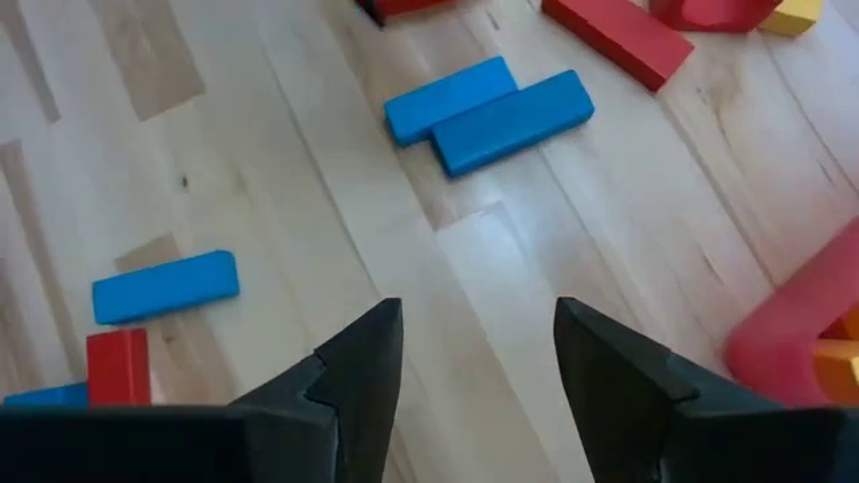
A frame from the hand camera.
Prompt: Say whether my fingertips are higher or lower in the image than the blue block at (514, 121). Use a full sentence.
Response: The fingertips are lower in the image.

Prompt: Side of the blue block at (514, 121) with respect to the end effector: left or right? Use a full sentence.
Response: The lateral correction needed for the blue block at (514, 121) is to the right.

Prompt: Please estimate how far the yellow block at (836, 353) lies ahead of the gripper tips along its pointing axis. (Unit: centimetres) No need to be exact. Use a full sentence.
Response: The gripper's remaining advance to be level with the yellow block at (836, 353) is 6 cm.

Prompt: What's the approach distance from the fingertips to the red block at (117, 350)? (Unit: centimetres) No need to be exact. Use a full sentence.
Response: For the fingertips to be even with the red block at (117, 350), the arm must advance 10 cm.

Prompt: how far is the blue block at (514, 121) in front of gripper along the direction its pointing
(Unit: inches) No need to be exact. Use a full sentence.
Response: Moving straight along its axis, the tool tip reaches the level of the blue block at (514, 121) after 6 in.

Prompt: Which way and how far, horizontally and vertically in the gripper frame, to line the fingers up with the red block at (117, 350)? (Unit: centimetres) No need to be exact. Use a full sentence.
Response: It's 18 cm left and 8 cm down in the gripper's frame.

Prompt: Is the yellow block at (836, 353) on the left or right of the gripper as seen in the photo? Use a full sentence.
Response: The lateral correction needed for the yellow block at (836, 353) is to the right.

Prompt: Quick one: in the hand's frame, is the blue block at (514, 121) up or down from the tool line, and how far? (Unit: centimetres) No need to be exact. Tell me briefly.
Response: It's 3 cm up in the gripper's frame.

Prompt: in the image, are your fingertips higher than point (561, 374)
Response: Yes.

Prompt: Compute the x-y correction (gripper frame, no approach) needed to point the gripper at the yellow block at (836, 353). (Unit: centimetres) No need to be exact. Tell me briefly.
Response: It's 16 cm right and 5 cm down.

